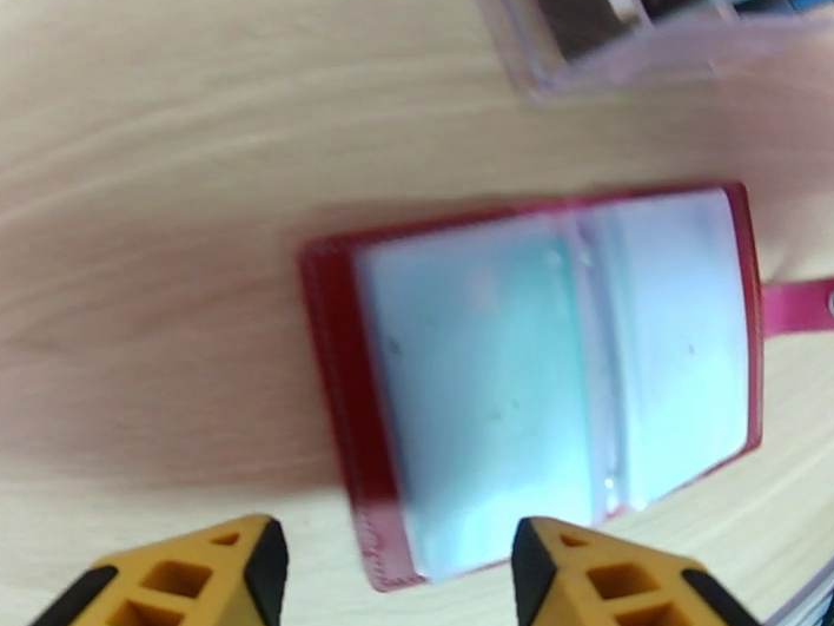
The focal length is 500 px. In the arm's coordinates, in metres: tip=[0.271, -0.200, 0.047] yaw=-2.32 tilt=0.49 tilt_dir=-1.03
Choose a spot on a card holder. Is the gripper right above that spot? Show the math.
Card holder: at (556, 358)
Spot straight below the gripper: (378, 475)
Error right in the picture ≈ 0.048 m
Error up in the picture ≈ 0.031 m
Picture right, in the arm's axes = (cos(yaw), sin(yaw)) = (cos(-2.32), sin(-2.32)) = (-0.681, -0.732)
Picture up, in the arm's axes = (-sin(yaw), cos(yaw)) = (0.732, -0.681)
Move = error right · picture right + error up · picture up = 0.048 · (-0.681, -0.732) + 0.031 · (0.732, -0.681) = (-0.010, -0.056) m
Target = tip + move = (0.271, -0.200) + (-0.010, -0.056) = (0.261, -0.256) m
Distance to move = √((-0.010)² + (-0.056)²) = 0.057 m
Lined up (within 0.02 m)? 0.057 ≥ 0.02, so no
